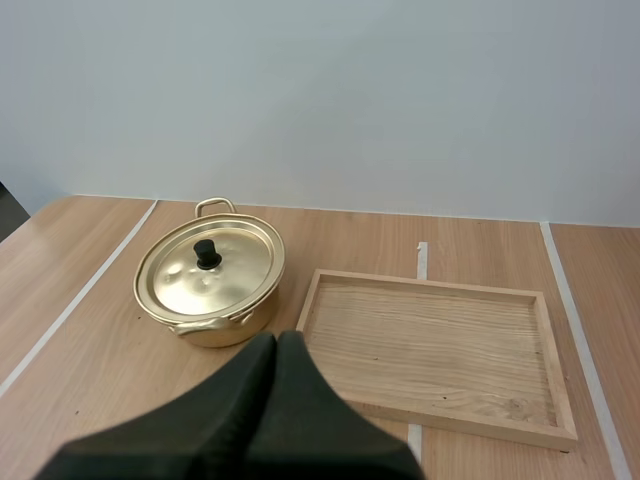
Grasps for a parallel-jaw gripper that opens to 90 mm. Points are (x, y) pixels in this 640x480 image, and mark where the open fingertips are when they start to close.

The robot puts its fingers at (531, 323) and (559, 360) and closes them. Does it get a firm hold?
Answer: No

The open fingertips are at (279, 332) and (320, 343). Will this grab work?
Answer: No

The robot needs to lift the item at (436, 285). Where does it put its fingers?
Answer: [[413, 430], [415, 397]]

